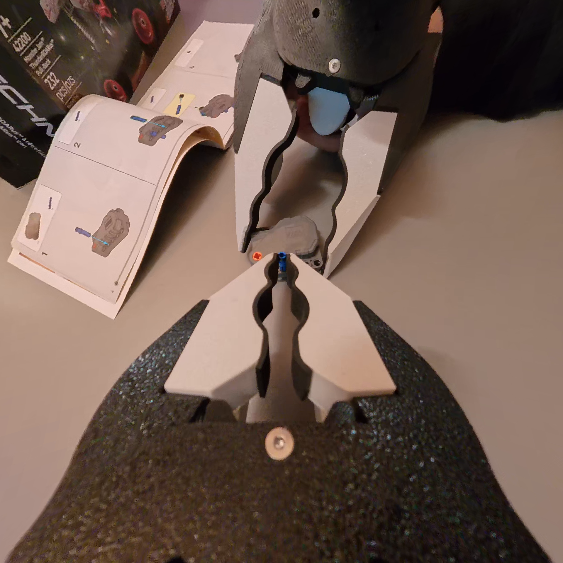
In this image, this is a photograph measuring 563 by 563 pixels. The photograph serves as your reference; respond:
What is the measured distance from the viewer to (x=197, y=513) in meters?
0.04

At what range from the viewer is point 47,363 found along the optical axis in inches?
6.80

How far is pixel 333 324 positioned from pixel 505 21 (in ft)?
0.78

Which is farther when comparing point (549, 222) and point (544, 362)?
point (549, 222)

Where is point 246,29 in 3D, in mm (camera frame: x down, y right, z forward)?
(-311, -43, 292)

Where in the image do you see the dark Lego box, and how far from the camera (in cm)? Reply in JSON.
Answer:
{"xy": [61, 45], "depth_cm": 19.7}

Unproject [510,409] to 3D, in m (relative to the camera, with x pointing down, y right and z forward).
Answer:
(0.074, 0.133, 0.137)

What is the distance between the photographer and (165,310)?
0.18 m

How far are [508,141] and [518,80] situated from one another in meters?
0.04

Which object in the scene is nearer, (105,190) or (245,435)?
(245,435)

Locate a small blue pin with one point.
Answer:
(281, 259)

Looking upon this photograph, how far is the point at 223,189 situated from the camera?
0.21m

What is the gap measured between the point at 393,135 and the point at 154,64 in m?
0.33

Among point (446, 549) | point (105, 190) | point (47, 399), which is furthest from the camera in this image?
point (105, 190)

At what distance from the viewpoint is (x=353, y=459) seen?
4.8 cm

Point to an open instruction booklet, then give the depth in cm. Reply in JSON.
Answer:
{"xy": [100, 195], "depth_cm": 19.2}

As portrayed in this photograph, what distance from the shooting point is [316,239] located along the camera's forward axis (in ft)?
0.53

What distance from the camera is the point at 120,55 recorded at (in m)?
0.25

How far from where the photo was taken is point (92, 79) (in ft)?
0.74

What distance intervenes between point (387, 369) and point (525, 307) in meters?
0.15

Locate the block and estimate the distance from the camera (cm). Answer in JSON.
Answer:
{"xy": [286, 236], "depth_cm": 16.3}
